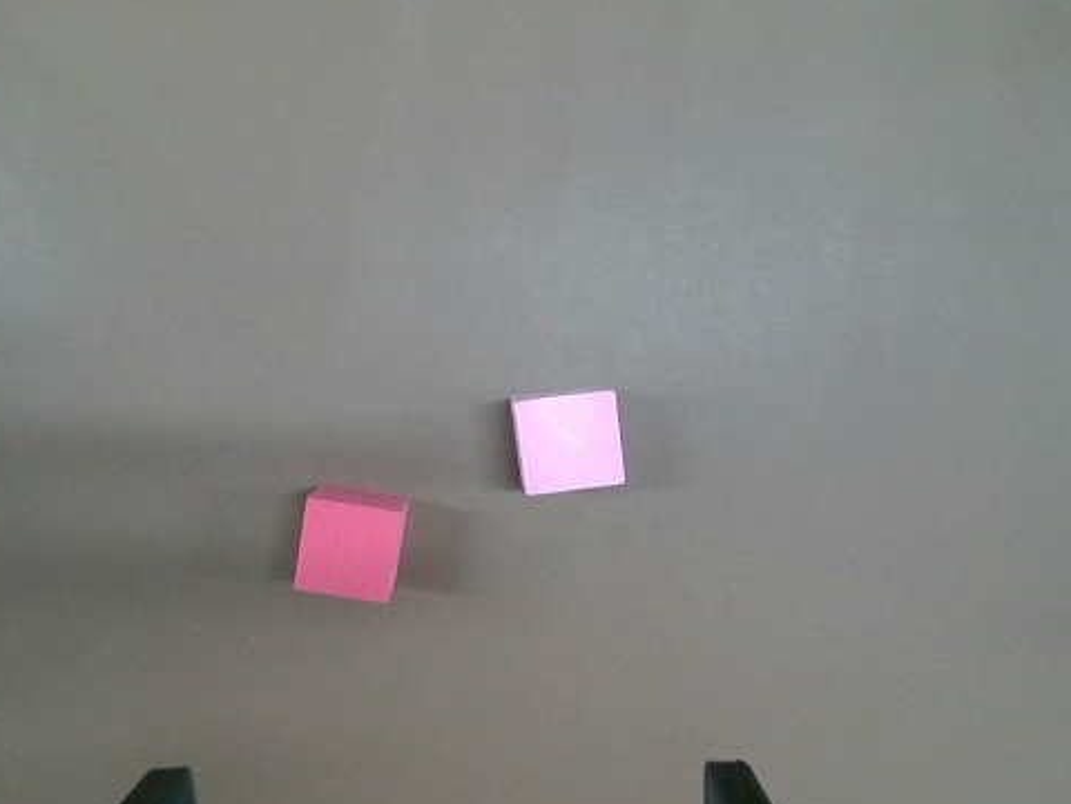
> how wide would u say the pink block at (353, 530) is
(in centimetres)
Roughly 6.1cm
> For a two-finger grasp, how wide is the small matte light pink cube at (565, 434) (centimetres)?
Roughly 6.2cm
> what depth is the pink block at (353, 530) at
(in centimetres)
Roughly 53.7cm
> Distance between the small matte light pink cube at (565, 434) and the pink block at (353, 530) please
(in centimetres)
Roughly 14.4cm
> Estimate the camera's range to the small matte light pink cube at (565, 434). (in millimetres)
Roughly 533mm
